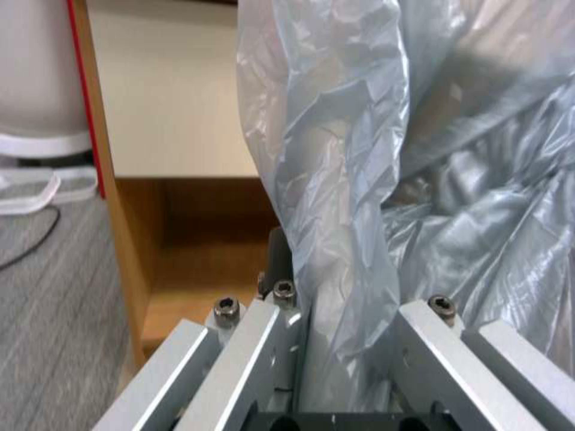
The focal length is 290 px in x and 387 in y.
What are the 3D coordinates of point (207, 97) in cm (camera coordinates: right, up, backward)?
(-9.1, 9.9, -32.7)

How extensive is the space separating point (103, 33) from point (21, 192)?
759mm

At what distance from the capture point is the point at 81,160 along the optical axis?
3.081ft

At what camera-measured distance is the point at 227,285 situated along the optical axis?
544 millimetres

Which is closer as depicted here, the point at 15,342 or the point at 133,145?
the point at 133,145

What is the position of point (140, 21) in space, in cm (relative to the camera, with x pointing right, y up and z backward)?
(-14.6, 14.3, -28.6)

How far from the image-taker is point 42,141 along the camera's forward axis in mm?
849

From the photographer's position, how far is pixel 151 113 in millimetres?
322

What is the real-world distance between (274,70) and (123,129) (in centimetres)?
26.9

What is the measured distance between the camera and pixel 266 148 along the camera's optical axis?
12.3 centimetres

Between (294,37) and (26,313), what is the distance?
676 mm

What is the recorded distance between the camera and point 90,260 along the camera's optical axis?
661 millimetres

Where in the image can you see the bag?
(353, 180)

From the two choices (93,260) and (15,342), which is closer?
(15,342)

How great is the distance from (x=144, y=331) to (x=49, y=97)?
2.252ft

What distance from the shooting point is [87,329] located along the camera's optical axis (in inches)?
20.95

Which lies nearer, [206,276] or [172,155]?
[172,155]

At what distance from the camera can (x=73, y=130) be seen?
887 millimetres
